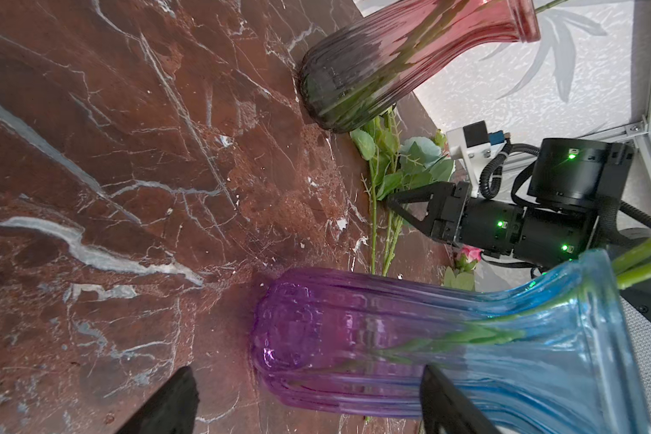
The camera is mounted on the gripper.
Q: How much reach is still needed along the approach axis to get level with the purple vase at pixel [388, 354]?
A: Approximately 6 cm.
Q: how far left or right do the fingers have to go to be in line with the purple vase at pixel [388, 354]
A: 5 cm to the right.
